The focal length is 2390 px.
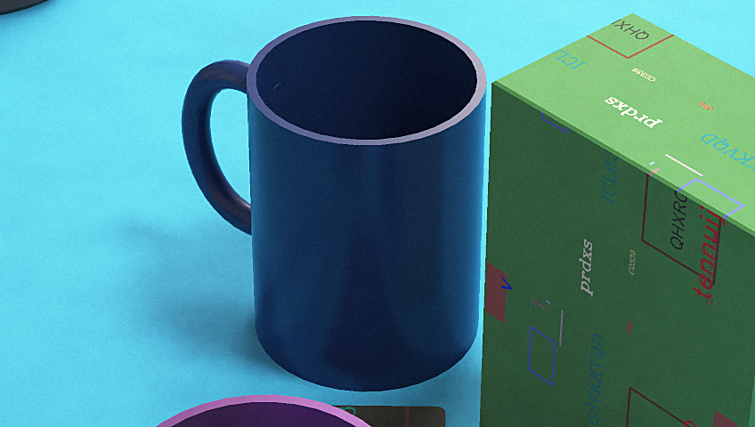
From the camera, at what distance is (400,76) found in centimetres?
80.2

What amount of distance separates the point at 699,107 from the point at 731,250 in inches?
2.16

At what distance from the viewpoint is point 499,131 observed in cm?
67.8

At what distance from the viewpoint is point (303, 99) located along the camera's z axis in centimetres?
80.1

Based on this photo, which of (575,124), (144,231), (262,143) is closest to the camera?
(575,124)

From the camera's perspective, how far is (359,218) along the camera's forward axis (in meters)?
0.747

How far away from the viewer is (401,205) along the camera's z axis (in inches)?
29.39

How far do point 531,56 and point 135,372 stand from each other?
0.802 feet

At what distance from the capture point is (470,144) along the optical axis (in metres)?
0.754

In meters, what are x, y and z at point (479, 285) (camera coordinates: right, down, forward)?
(0.034, 0.024, 0.806)

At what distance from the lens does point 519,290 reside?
701mm

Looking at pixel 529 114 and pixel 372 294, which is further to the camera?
pixel 372 294

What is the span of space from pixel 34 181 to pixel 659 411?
1.002 feet

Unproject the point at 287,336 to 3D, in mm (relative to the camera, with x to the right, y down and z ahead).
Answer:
(-30, 41, 788)

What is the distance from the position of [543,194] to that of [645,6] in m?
0.333

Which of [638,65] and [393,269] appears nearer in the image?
[638,65]

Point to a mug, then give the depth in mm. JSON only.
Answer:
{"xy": [352, 207], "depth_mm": 745}

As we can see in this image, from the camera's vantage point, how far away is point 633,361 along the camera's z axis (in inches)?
26.48
